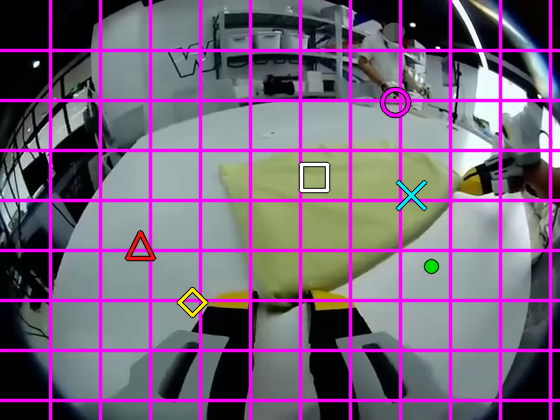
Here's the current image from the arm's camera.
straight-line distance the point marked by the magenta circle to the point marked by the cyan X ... 148.0 cm
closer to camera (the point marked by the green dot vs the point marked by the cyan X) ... the point marked by the green dot
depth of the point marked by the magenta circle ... 112.8 cm
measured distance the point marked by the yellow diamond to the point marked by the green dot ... 20.4 cm
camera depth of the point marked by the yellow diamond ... 11.6 cm
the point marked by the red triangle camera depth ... 15.9 cm
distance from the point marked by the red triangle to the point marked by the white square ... 22.5 cm
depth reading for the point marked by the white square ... 22.9 cm
